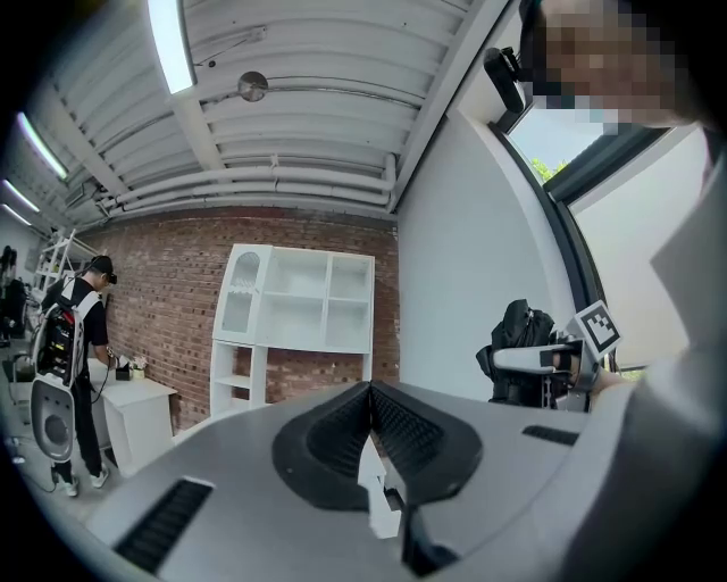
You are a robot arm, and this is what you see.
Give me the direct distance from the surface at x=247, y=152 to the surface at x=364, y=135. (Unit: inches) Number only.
44.7
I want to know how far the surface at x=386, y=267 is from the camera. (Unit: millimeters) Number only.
1559
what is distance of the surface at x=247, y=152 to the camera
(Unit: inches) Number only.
46.6
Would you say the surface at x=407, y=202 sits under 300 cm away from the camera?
Yep
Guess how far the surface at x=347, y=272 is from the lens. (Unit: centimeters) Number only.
137.7
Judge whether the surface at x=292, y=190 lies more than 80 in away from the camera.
Nope
